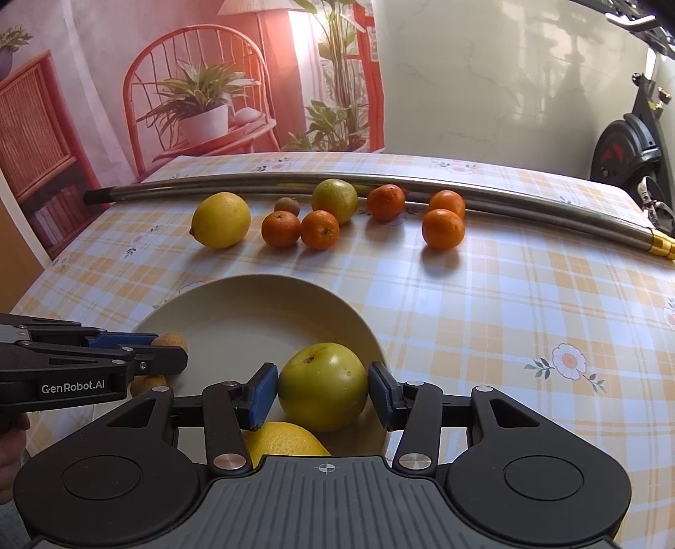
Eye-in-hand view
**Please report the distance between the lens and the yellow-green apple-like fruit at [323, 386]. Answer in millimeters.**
126 millimeters

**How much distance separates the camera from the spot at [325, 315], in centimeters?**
21.2 centimeters

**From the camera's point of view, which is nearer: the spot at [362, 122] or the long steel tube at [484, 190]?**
The long steel tube at [484, 190]

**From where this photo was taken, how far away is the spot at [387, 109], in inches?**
45.6 inches

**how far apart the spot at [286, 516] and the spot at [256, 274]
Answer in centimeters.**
20.2 centimeters

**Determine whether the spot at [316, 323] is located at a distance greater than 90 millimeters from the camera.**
Yes

